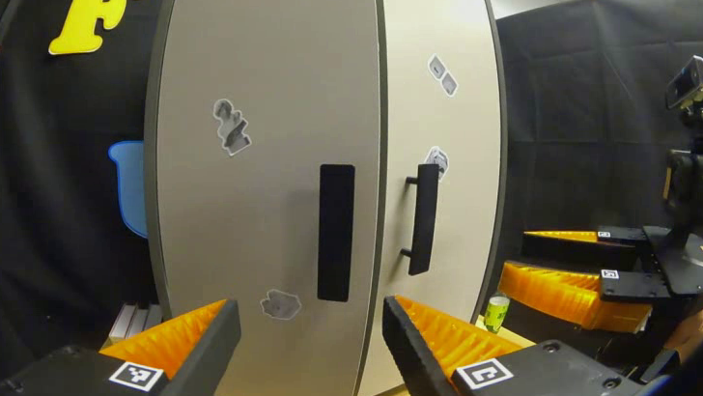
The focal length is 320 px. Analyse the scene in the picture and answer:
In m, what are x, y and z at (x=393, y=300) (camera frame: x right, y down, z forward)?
(0.022, 0.060, 0.149)

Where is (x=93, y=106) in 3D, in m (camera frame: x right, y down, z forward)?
(-0.716, -0.266, 0.601)

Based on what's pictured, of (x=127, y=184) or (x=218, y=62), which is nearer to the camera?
(x=218, y=62)

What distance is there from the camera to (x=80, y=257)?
63.8cm

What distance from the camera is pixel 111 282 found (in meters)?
0.708

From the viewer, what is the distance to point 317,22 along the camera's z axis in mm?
281

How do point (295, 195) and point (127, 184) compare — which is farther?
point (127, 184)

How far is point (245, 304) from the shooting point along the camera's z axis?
359 millimetres

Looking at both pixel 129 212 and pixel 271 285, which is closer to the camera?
pixel 271 285

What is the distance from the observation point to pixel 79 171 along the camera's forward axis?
61.2cm

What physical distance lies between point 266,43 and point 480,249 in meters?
0.462

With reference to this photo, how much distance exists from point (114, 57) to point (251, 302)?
33.45 inches

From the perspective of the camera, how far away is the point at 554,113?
953 millimetres

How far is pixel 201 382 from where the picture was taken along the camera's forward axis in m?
0.083

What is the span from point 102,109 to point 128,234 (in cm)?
42.2

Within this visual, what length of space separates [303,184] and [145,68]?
74.7 cm

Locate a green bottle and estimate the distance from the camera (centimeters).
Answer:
(496, 310), 72.6 centimeters

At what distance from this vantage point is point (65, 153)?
573 millimetres
